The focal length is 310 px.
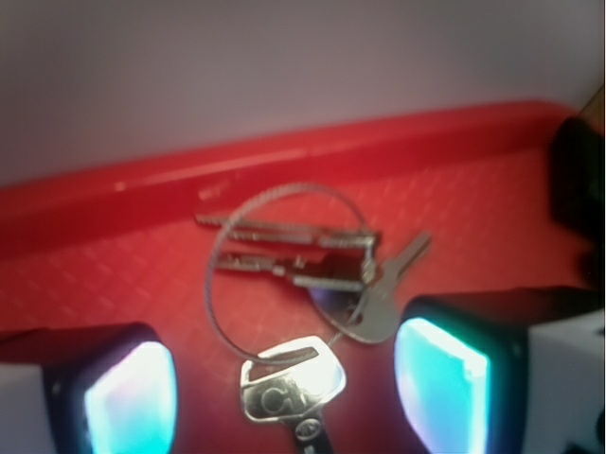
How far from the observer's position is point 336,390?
3.80 inches

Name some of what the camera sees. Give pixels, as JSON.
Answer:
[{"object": "red tray", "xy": [115, 274]}, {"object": "silver keys", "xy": [375, 318]}]
